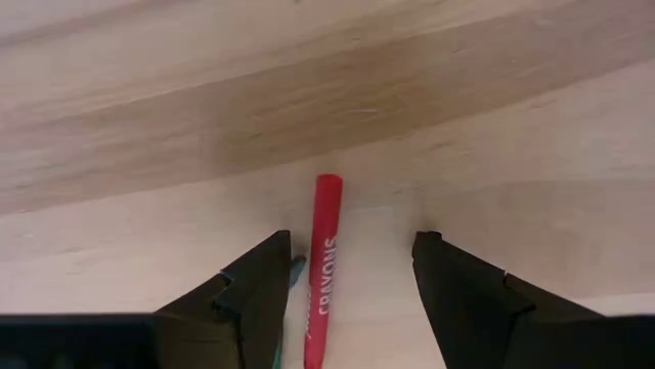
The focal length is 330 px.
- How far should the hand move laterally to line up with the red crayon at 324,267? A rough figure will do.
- I'd say 1cm left.
